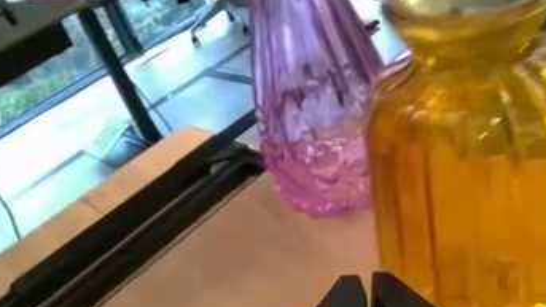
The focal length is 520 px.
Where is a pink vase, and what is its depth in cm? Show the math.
Position in the image: (317, 64)
Edge pixels: (253, 70), (379, 60)
Apparent size = √((379 − 253)² + (70 − 60)²) = 126 px
Physical size ≈ 5.1 cm
Distance from the camera = focal length × physical size ÷ apparent size = 520 × 5.1 ÷ 126 = 21.0 cm
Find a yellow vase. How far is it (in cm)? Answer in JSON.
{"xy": [487, 129], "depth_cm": 10.8}
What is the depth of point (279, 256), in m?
0.22
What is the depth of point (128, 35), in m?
3.35
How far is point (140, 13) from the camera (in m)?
3.35
